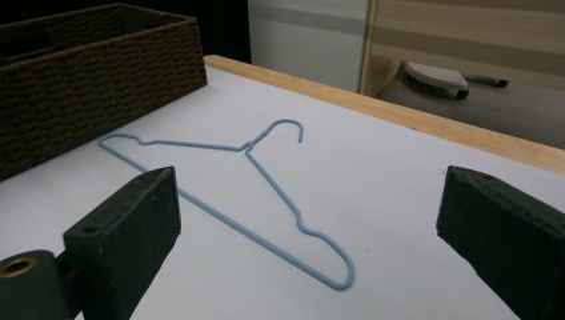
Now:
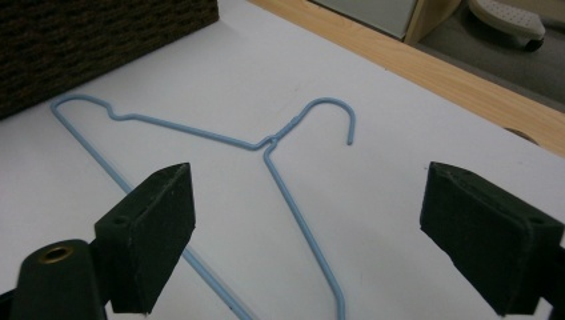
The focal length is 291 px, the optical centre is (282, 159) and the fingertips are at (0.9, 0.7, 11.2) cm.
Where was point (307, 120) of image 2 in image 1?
[272, 132]
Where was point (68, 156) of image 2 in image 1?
[115, 167]
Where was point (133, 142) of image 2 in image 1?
[158, 155]
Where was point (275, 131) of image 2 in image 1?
[251, 139]
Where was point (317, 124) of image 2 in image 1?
[279, 133]
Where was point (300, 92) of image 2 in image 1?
[266, 118]
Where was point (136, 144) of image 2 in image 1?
[160, 156]
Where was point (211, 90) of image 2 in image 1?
[206, 122]
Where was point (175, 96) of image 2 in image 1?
[182, 128]
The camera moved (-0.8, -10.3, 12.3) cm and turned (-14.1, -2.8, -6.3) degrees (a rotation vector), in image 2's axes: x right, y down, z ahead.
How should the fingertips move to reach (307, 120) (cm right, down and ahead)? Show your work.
In image 1: (272, 132)
Lens distortion: small
Without the rotation = (272, 132) rotated by (14.1, 2.8, 6.3) degrees = (293, 56)
Disparity in y = 56 - 120 = -64 px
Pixels from centre = 56 - 159 = -103 px
Depth = (focal length * move down - pixels from centre * move ahead) / disparity = (291 * (-10.3) - (-103) * 12.3) / (-64) = (-2997.3 - (-1266.9)) / (-64) = -1730.4 / (-64) = 27.0 cm
Right of the camera = (x - centre x) * depth / focal length = (307 - 282) * 27.0 / 291 = 2.3 cm
Down from the camera = (y - centre y) * depth / focal length = (120 - 159) * 27.0 / 291 = -3.6 cm
Offset = (right, down, depth) - fingertips = (2.3, -3.6, 27.0) - (0.9, 0.7, 11.2) = (1.4, -4.3, 15.8) cm
Between the fingers? no
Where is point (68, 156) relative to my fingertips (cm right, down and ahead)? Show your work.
In image 1: (115, 167)
Lens distortion: small
Without the rotation = (115, 167) rotated by (14.1, 2.8, 6.3) degrees = (133, 77)
Disparity in y = 77 - 156 = -79 px
Pixels from centre = 77 - 159 = -82 px
Depth = (focal length * move down - pixels from centre * move ahead) / disparity = (291 * (-10.3) - (-82) * 12.3) / (-79) = (-2997.3 - (-1008.6)) / (-79) = -1988.7 / (-79) = 25.2 cm
Right of the camera: about -18.7 cm
Down from the camera: about -0.3 cm
Offset = (right, down, depth) - fingertips = (-18.7, -0.3, 25.2) - (0.9, 0.7, 11.2) = (-19.6, -1.0, 14.0) cm
Between the fingers? no
